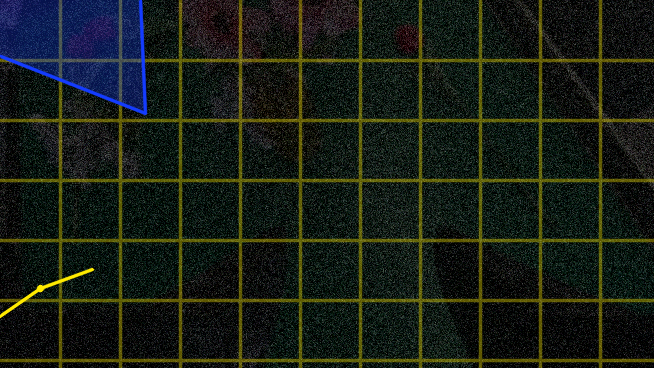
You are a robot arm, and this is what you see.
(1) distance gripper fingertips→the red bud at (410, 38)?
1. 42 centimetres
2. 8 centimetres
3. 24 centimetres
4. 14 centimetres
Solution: 1. 42 centimetres
